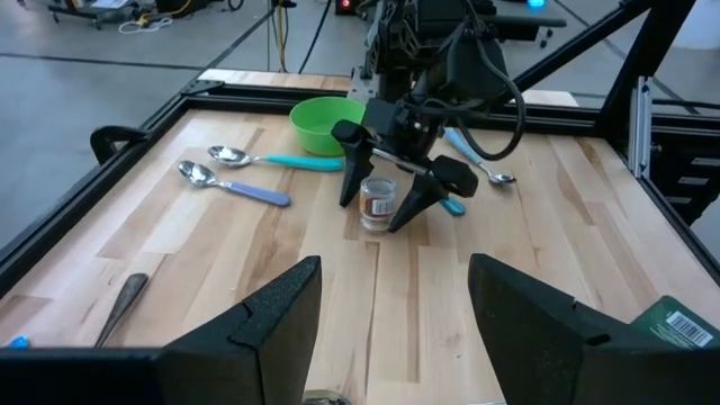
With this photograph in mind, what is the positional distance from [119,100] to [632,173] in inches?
121.96

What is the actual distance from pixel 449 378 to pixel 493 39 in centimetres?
31.7

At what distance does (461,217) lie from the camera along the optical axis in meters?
0.45

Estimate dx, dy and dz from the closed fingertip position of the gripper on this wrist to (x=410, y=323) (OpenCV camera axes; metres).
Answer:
(0.034, 0.091, 0.233)

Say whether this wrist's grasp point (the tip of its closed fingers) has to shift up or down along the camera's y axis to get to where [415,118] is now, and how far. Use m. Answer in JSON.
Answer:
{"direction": "up", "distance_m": 0.113}

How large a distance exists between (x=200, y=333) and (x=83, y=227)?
0.47 metres

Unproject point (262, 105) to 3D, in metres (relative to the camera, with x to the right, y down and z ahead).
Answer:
(-0.176, -0.176, 0.635)

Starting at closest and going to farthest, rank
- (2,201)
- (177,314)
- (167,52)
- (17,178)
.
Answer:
(177,314) → (2,201) → (17,178) → (167,52)

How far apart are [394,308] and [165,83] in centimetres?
314.2

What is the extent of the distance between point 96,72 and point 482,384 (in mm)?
3747

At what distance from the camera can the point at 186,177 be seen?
18.96 inches

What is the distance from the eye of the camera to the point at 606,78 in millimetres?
2805

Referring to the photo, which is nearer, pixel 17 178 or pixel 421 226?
pixel 421 226

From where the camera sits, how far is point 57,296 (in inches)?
13.96

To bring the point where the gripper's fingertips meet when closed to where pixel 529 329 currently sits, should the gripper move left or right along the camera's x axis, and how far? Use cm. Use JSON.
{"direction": "right", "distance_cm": 2.4}

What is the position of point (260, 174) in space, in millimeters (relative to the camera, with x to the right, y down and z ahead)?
(-143, -43, 506)

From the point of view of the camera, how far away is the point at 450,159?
386 millimetres

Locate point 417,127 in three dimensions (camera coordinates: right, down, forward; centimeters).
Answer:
(6.0, -8.6, 39.9)

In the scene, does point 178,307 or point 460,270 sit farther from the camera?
point 460,270

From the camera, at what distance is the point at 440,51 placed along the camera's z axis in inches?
14.86

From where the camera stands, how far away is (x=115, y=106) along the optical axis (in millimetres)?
2565

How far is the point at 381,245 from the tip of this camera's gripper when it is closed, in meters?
0.31

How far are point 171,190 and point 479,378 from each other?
16.69 inches

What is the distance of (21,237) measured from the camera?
1.277ft

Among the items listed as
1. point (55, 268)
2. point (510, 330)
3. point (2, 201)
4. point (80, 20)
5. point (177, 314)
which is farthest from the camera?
point (80, 20)

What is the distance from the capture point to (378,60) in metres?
0.56

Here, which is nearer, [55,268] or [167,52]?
[55,268]
